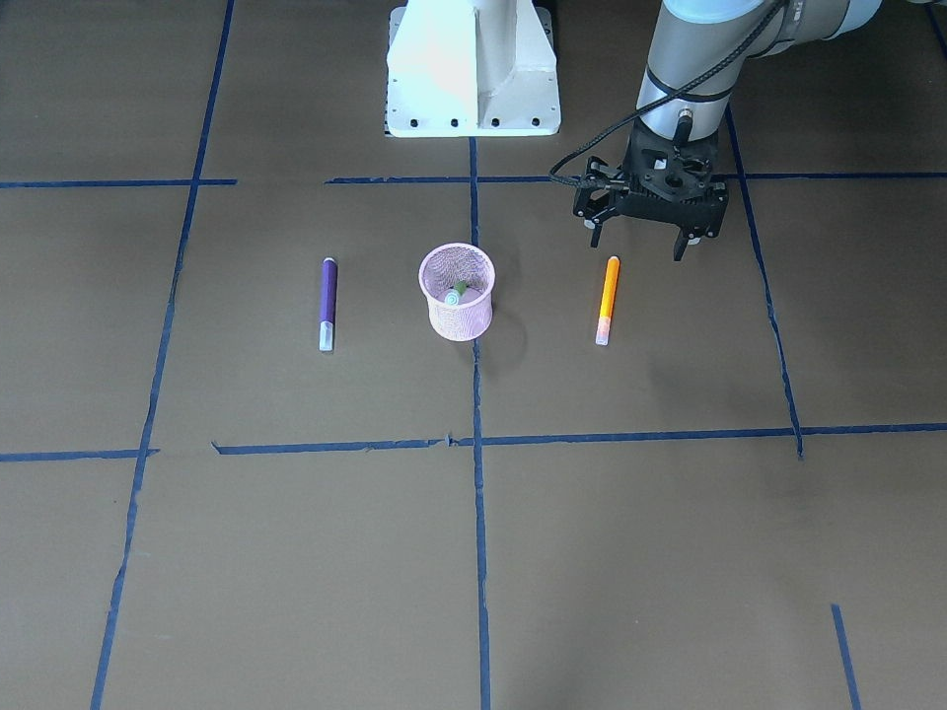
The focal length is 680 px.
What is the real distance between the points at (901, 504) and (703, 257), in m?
0.402
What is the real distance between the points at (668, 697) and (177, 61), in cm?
113.3
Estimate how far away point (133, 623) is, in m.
0.735
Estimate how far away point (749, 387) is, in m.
0.882
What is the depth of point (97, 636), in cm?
72.8
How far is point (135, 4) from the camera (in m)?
1.114
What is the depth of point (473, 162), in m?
1.006
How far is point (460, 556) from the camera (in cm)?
77.8
